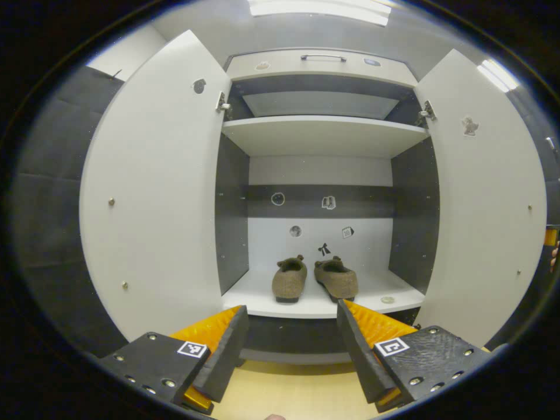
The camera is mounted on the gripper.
Q1. Which object lies further away from the lens, the point at x=351, y=151 or the point at x=283, y=136? Tell me briefly.
A1. I think the point at x=351, y=151.

Q2. So how far away from us is the point at x=307, y=228 in this picture? No need to be exact. Tell me briefly.
A2. The depth is 61 cm.

Q3. Assess if the point at x=246, y=284 is at a larger distance from the camera than the point at x=242, y=239. Yes or no?
A3. No.

Q4. Can you tell how far the point at x=294, y=235 is from the camera? No need to be exact. Tell me briefly.
A4. 62 cm.

Q5. Depth of the point at x=251, y=221 from the viewer? No need to be exact. Tell me briefly.
A5. Depth: 64 cm.

Q6. I'd like to know the distance between the point at x=351, y=151 and the point at x=307, y=228. No need to be exact. Tell me briefly.
A6. approx 33 cm

